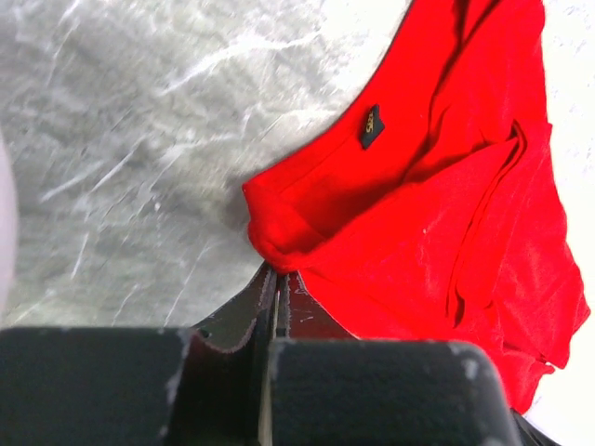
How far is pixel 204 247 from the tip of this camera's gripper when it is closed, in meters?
0.042

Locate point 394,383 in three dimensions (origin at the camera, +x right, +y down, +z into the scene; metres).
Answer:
(0.008, 0.013, 0.031)

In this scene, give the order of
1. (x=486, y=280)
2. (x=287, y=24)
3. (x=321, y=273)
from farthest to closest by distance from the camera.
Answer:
(x=486, y=280), (x=321, y=273), (x=287, y=24)

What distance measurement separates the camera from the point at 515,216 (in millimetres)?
276

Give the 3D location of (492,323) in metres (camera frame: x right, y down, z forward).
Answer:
(0.175, 0.088, 0.322)

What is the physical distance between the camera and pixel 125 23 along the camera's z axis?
117 mm

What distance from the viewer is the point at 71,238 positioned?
0.136m

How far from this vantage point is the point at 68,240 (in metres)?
0.136

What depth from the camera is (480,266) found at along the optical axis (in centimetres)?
27.9

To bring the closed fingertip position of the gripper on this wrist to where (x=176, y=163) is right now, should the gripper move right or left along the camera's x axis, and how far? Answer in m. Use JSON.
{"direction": "left", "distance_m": 0.042}

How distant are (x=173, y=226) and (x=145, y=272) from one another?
24 mm

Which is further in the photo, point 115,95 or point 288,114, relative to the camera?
point 288,114

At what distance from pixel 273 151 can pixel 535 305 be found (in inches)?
14.13

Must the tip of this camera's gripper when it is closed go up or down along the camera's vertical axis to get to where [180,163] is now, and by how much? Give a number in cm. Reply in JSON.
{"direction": "up", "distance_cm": 4.2}

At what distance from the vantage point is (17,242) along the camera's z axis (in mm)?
128

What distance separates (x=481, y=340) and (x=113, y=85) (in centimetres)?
33.7

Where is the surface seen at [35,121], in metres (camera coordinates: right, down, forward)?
(-0.084, -0.034, 0.116)

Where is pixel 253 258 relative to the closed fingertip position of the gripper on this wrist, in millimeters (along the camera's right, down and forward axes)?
(-16, -1, 37)

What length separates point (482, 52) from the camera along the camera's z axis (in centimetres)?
19.9

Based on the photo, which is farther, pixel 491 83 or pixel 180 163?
pixel 491 83

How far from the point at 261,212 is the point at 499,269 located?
224 mm

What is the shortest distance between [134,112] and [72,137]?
0.87 inches

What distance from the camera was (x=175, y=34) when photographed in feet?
0.413

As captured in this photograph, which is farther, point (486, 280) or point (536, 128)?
point (486, 280)

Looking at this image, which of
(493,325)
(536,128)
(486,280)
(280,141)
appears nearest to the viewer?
(280,141)

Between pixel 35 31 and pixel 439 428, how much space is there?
139 mm

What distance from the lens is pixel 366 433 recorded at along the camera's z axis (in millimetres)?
28
